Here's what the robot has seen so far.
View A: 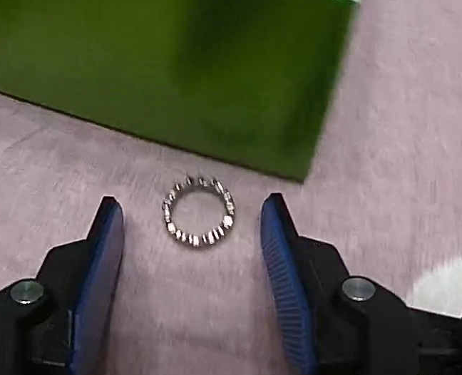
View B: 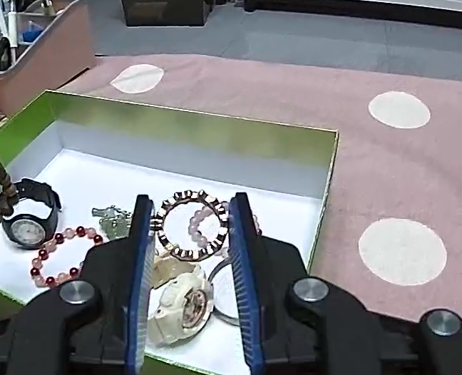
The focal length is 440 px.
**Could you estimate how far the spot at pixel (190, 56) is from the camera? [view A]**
About 10.0 cm

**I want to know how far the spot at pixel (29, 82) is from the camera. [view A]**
About 13.7 cm

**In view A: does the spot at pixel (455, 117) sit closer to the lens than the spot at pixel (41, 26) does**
No

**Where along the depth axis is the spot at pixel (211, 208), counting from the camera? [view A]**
About 13.5 cm

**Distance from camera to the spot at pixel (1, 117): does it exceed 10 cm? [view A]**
Yes

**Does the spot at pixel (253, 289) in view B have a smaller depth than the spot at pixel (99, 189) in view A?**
Yes

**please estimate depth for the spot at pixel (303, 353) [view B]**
About 7.2 cm

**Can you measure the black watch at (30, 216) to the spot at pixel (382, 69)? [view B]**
About 136.8 cm

